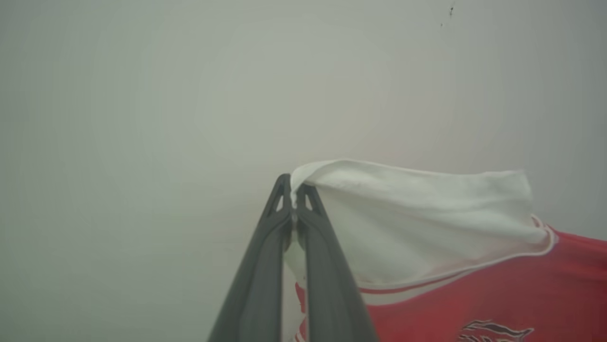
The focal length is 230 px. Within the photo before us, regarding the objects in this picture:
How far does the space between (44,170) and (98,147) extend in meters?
0.095

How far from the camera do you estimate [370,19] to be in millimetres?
339

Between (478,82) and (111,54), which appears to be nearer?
(111,54)

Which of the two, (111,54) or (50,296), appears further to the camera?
(50,296)

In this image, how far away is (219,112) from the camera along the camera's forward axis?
1.055 feet

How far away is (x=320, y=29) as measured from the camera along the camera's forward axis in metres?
0.332

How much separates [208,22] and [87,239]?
36.6 cm

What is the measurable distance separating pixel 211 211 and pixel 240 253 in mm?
80

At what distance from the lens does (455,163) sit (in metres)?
0.335

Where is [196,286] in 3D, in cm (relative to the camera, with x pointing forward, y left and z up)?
(36.6, 16.8, -20.0)

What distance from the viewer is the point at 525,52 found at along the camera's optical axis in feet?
1.194

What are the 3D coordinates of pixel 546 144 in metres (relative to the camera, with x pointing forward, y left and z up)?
(0.343, -0.379, 0.025)

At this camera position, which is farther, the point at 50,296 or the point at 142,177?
the point at 50,296

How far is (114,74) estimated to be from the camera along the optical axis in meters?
0.303

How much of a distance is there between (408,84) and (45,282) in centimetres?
67.2

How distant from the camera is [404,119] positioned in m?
0.348

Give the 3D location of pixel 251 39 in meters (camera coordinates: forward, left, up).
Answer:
(0.321, 0.069, 0.169)

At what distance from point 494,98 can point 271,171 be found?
14.62 inches

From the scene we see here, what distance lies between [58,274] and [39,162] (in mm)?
194

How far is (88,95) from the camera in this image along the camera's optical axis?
29.9 cm

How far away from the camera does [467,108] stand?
0.357 meters
